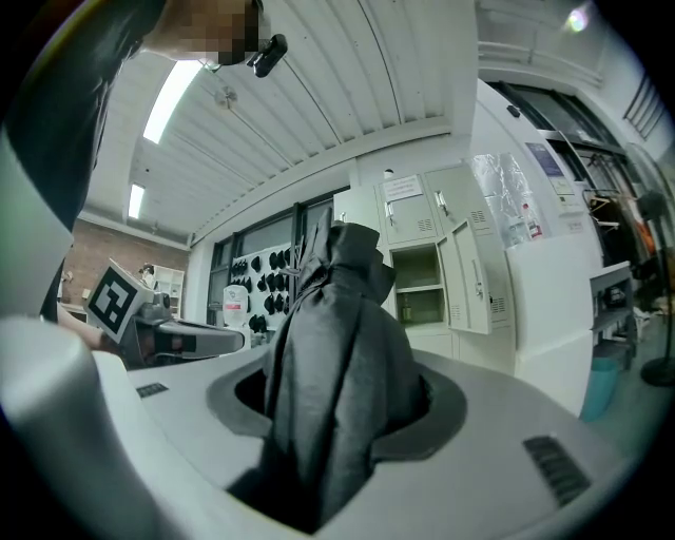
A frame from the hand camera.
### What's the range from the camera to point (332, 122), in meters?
It's 1.380m away.

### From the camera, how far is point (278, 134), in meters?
Depth: 1.463m.

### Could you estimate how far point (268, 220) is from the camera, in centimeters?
262.2cm from the camera.

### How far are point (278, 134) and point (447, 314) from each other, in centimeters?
They're about 228.3cm apart.

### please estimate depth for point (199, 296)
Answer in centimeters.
Approximately 276.0cm.

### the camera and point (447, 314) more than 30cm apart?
yes

